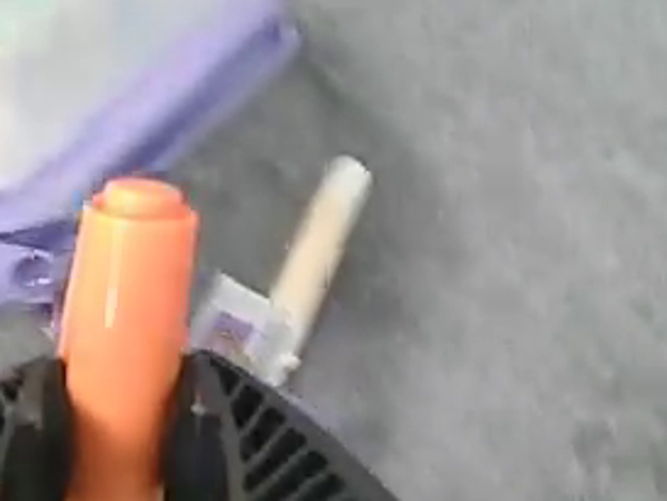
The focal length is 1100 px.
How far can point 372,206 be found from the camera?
349mm

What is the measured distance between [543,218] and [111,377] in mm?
238

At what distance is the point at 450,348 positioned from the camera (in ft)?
1.09

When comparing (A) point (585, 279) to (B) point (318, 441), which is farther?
(A) point (585, 279)

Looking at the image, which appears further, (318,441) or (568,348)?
(568,348)

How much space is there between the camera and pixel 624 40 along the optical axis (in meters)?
0.36

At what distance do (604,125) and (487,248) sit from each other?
0.176 ft

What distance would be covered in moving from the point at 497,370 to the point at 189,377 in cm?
21.1

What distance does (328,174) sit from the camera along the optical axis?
0.35 meters

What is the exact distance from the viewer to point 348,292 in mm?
341

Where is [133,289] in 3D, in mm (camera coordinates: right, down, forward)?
(-23, 4, 123)

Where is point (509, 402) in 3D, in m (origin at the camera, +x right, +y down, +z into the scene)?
(0.050, 0.043, 0.327)

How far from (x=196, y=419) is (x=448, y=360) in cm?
21.7

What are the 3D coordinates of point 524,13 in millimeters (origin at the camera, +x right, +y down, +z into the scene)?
(61, -77, 367)

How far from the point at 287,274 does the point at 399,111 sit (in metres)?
0.07

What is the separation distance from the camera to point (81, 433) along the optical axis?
0.13 meters

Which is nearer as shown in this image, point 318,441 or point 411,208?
point 318,441

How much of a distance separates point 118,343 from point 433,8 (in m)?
0.27

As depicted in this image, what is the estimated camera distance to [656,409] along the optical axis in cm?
32.3

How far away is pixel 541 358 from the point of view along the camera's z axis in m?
0.33

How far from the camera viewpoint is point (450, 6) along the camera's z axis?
0.37 m
